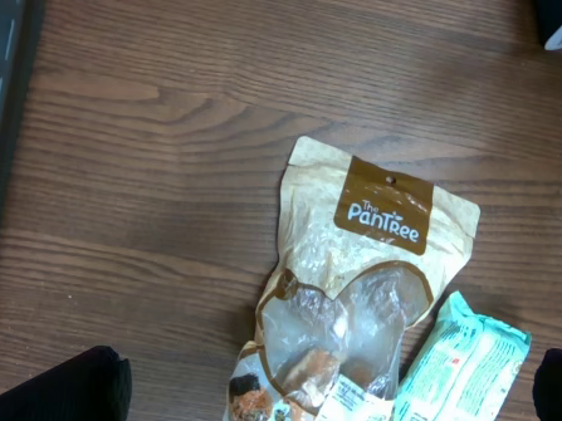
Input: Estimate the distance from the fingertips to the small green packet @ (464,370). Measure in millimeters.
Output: Around 246 millimeters to the small green packet @ (464,370).
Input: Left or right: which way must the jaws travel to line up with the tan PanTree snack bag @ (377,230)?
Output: Right!
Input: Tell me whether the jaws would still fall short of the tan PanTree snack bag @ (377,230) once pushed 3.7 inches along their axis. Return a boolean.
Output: true
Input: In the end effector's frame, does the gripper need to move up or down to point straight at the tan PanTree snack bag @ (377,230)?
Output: To aim directly at the tan PanTree snack bag @ (377,230), the end effector must shift, in its own frame, down.
